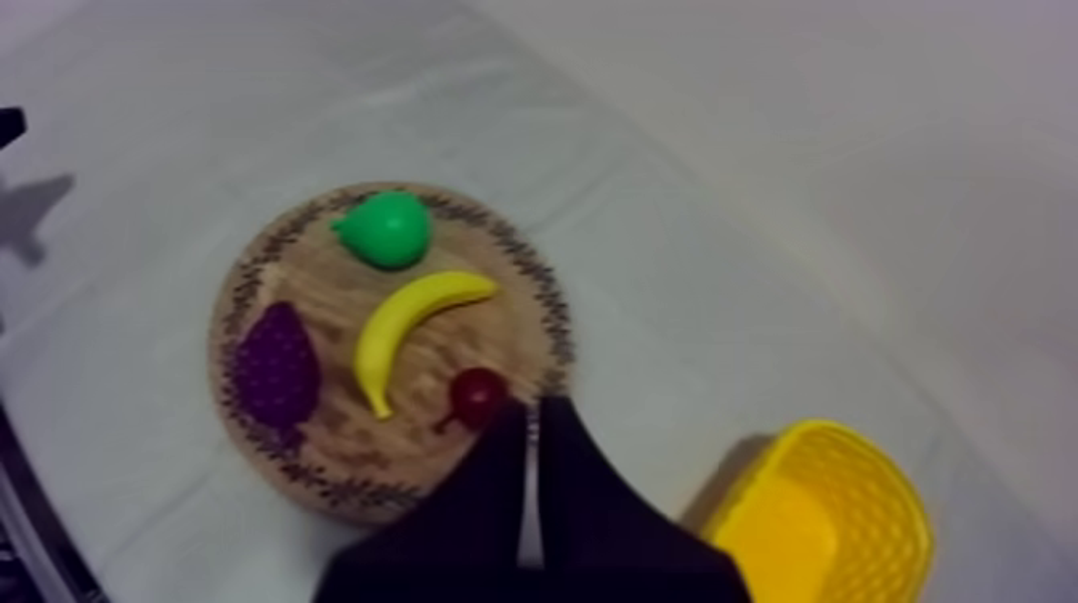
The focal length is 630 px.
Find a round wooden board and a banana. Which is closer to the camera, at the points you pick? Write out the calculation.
Round wooden board: pixel (364, 465), depth ≈ 44.7 cm
Banana: pixel (443, 289), depth ≈ 49.6 cm
Depths: 44.7 < 49.6
Closer to the camera: round wooden board
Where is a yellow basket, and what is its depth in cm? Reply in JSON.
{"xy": [817, 522], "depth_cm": 50.6}
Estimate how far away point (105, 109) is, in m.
0.538
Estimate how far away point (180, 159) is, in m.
0.532
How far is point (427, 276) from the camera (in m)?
0.534
